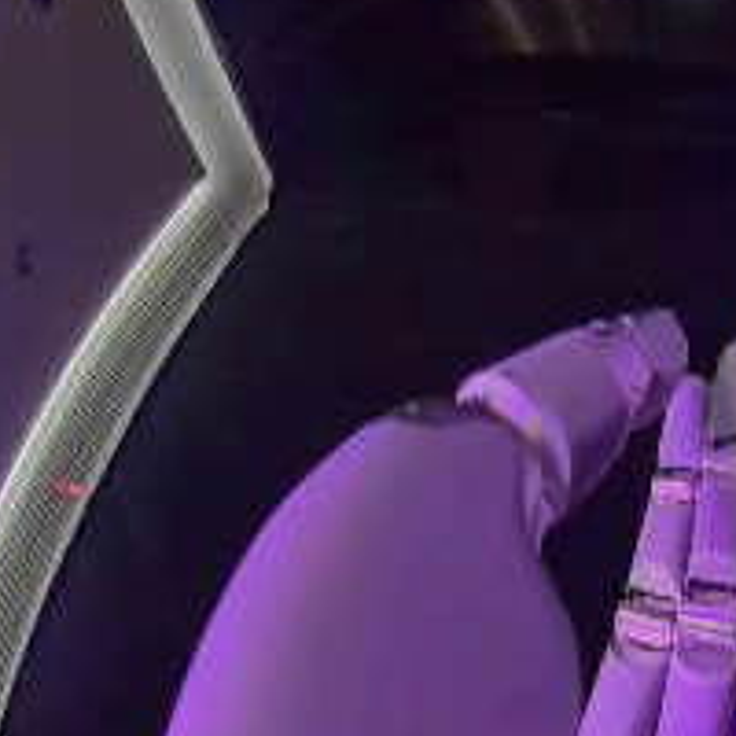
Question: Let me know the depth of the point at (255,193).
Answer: Maybe 67.2 inches.

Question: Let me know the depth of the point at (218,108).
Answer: Maybe 67.2 inches.

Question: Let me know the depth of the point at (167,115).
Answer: Maybe 63.5 inches.

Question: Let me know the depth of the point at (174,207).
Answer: Maybe 62.7 inches.

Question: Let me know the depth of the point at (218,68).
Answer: Maybe 67.7 inches.

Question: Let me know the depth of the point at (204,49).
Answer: Maybe 67.0 inches.

